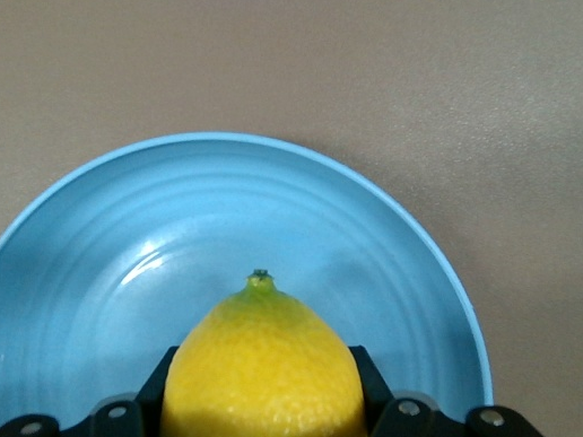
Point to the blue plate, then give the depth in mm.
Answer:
(93, 270), 179 mm

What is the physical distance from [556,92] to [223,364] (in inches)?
6.43

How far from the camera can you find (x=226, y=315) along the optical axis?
13.3 cm

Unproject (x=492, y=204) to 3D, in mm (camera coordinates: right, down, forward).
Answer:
(82, -6, 176)

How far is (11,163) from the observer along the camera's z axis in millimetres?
189

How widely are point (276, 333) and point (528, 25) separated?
15.6cm

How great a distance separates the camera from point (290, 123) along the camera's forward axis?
0.590ft

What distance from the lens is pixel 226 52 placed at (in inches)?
7.08

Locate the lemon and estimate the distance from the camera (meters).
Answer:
(263, 376), 0.111 meters

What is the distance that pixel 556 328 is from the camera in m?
0.177

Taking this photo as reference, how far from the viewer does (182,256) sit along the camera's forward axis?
0.178 m

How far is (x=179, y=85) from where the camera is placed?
18.2 centimetres

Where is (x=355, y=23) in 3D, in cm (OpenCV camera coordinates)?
(2.6, -8.0, 17.6)

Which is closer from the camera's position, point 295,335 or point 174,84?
point 295,335

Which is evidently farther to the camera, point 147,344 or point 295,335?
point 147,344

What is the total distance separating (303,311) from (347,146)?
0.075 metres

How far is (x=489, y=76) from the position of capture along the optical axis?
17.3cm

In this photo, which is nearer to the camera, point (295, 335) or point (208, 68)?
point (295, 335)

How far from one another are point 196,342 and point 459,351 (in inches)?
3.67
